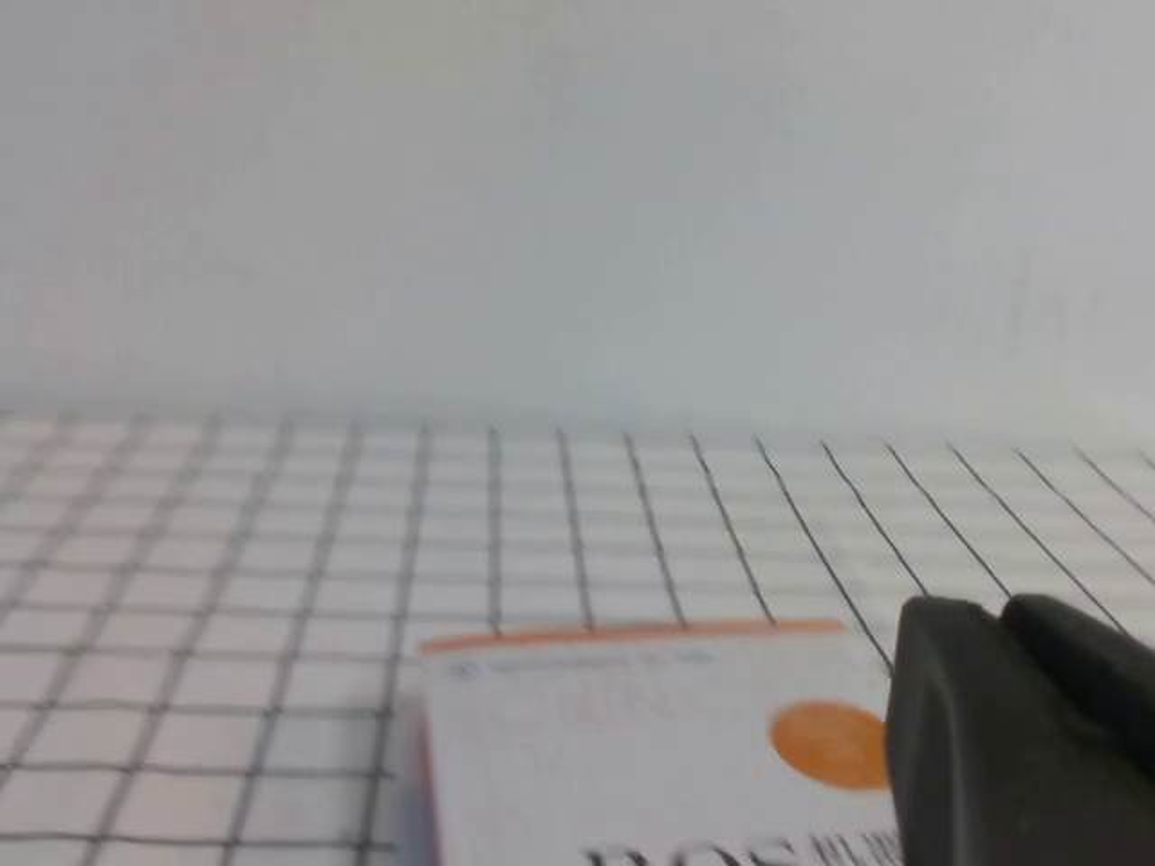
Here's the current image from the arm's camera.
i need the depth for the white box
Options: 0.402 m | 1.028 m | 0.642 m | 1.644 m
0.402 m
